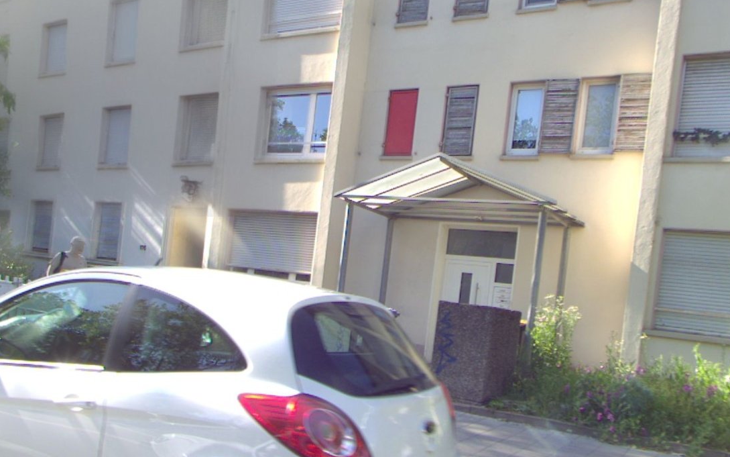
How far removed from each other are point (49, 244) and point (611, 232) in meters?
16.7

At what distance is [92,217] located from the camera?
1985cm

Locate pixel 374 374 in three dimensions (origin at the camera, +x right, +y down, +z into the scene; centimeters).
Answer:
(4, 70, 322)

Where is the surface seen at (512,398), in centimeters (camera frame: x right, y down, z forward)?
(210, 233, 925)

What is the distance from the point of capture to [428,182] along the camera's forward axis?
43.2 ft

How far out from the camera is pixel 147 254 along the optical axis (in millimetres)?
18503

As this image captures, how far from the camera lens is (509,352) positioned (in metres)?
9.54

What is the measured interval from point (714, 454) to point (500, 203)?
6.93 metres

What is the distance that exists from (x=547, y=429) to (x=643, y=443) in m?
1.12

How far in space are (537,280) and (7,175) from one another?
18826 mm

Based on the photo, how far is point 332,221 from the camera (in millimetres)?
14502

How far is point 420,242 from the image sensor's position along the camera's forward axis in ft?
46.4

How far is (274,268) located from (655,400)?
937cm

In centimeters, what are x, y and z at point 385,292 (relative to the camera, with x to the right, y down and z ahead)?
(42, 133, 1404)

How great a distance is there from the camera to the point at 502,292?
44.2 feet

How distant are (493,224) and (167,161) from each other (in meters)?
9.73

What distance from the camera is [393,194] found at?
13.4 metres

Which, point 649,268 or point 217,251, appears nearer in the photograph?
point 649,268

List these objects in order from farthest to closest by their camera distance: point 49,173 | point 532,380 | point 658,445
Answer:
point 49,173, point 532,380, point 658,445

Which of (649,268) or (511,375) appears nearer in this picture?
(511,375)

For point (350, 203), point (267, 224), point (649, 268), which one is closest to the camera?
point (649, 268)

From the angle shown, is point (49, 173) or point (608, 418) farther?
point (49, 173)

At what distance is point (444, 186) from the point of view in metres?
13.2
